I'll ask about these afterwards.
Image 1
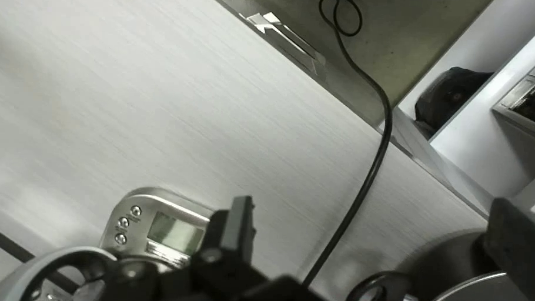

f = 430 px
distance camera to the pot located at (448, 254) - 473 mm
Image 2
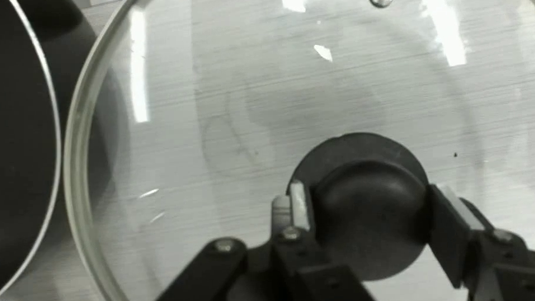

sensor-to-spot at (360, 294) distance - 92 mm
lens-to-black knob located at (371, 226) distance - 153 mm
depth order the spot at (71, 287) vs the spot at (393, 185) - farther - The spot at (71, 287)
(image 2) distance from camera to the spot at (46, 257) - 369 mm
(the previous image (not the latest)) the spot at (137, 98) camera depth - 523 mm
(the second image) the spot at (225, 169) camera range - 339 mm
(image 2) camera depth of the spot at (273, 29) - 316 mm
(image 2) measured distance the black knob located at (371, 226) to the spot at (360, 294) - 63 mm
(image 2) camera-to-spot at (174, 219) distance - 351 mm
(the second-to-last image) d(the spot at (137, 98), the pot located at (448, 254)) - 403 mm
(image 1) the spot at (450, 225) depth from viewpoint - 516 mm
